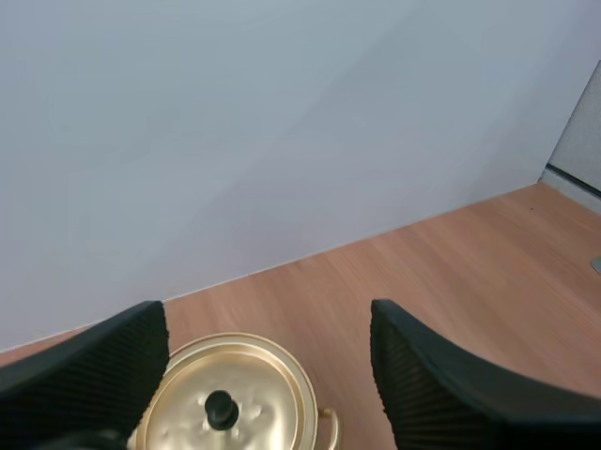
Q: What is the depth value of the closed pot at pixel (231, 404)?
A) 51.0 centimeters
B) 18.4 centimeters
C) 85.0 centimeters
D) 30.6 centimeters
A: D
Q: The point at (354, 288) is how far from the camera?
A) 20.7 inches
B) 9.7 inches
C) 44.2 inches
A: A
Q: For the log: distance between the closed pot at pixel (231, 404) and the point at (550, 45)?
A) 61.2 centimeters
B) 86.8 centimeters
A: A
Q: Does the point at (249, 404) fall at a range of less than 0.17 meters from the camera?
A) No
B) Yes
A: A
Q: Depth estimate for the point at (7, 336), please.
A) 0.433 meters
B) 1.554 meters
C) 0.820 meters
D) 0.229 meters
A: A
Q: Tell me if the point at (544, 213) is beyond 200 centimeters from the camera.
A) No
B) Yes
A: A
